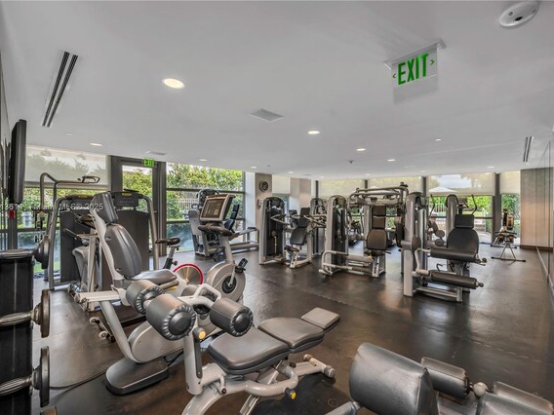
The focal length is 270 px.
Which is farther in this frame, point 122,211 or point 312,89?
point 122,211

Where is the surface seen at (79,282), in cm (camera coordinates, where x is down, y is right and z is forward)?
(119, -309, 436)

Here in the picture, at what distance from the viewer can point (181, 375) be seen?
2.16 metres

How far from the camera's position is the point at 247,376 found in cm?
168

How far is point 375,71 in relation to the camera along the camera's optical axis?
2.20 m

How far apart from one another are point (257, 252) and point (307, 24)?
681 cm

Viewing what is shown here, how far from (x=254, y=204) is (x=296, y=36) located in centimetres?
739

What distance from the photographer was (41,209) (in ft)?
13.2

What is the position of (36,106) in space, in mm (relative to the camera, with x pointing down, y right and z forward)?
(-1161, -2752, 3211)

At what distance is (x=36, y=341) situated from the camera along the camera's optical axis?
9.29 feet

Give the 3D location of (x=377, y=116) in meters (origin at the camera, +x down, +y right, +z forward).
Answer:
(-1.16, 1.29, 3.31)

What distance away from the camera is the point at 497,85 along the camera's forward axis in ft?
7.87

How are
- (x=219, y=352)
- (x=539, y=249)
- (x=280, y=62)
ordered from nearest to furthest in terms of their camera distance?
(x=219, y=352) → (x=280, y=62) → (x=539, y=249)

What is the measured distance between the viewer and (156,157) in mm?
6254

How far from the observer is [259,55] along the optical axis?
202cm

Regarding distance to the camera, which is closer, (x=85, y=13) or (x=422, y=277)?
(x=85, y=13)

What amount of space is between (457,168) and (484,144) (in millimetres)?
3257

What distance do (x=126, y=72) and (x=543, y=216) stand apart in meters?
9.95

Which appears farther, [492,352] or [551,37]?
[492,352]

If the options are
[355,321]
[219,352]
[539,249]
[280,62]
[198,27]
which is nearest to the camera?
[219,352]

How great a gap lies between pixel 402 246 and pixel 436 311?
3.28 ft

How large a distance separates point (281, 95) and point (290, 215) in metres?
4.20

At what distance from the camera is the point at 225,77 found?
2395 millimetres
